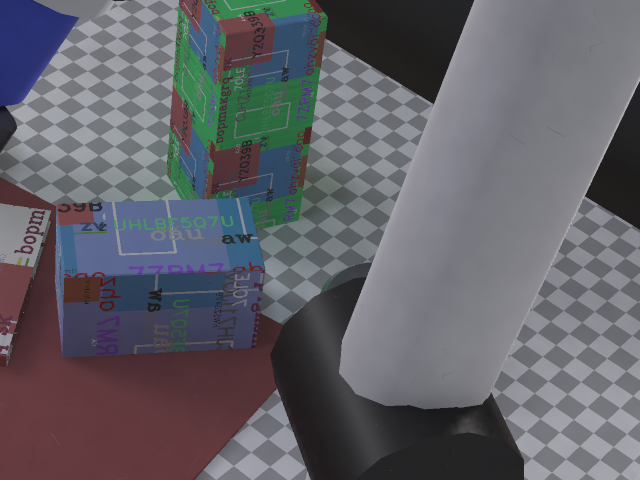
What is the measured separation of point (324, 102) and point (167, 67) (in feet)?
0.41

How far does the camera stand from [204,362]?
3.620ft

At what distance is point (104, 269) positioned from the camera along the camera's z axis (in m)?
1.05

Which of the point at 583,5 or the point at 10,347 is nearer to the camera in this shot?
the point at 583,5

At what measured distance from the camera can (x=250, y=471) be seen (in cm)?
104.5

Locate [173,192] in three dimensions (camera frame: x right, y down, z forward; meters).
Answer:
(-0.105, -0.034, 1.225)

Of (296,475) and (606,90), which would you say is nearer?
(606,90)

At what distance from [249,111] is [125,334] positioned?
0.17m

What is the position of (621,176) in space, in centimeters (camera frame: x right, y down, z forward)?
(22.8, -4.8, 129.8)

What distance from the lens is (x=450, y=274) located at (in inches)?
29.98

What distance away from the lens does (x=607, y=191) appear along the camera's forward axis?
1.31m

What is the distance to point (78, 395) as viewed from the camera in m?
1.07

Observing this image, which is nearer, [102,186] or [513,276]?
[513,276]

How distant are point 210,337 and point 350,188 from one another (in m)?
0.20

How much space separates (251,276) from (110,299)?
89 mm

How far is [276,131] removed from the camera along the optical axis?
1148mm

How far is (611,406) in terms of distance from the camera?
1120 millimetres
